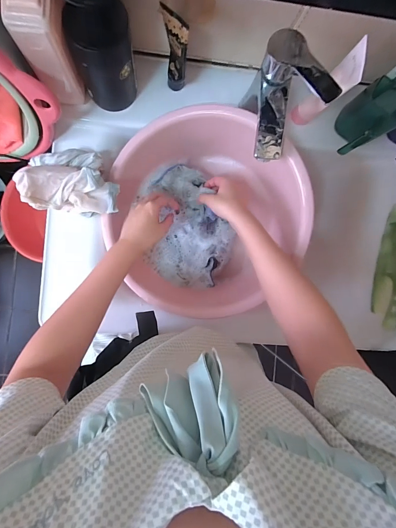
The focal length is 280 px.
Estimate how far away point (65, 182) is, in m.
0.42
